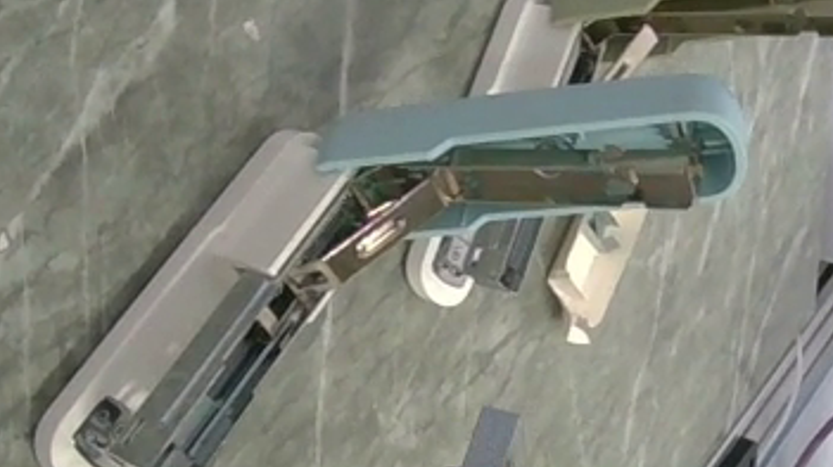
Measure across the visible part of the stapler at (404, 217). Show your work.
Real size ≈ 15.7 cm
Edges: (42, 417), (661, 76)
Apparent size = √((661 - 42)² + (417 - 76)²) = 707 px
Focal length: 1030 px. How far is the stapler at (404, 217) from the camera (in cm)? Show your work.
Depth = focal length × real size / apparent size = 1030 × 15.7 / 707 = 22.9 cm
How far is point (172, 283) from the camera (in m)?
0.24
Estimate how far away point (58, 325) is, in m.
0.23
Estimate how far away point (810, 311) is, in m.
0.72
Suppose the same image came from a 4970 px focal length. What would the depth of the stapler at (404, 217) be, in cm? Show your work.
Depth = focal length × real size / apparent size = 4970 × 15.7 / 707 = 110.4 cm
